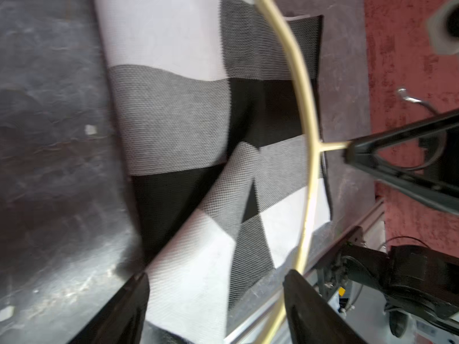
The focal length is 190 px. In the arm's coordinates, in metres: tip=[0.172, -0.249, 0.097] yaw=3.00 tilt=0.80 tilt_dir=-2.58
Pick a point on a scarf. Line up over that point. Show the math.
Scarf: pixel (189, 267)
Going straight down, the gripper lands at: (156, 238)
Gap right in the image: about 0.014 m
Gap up in the image: about -0.016 m
Image right, in the arm's axes = (cos(yaw), sin(yaw)) = (cos(3.00), sin(3.00)) = (-0.990, 0.141)
Image up, in the arm's axes = (-sin(yaw), cos(yaw)) = (-0.141, -0.990)
Move = gap right * image right + gap up * image up = 0.014 * (-0.990, 0.141) + (-0.016) * (-0.141, -0.990) = (-0.012, 0.018) m
Goal = tip + move = (0.172, -0.249) + (-0.012, 0.018) = (0.160, -0.231) m
Length of the move = sqrt((-0.012)^2 + 0.018^2) = 0.022 m
Lined up already (within 0.02 m)? 0.022 >= 0.02, so no
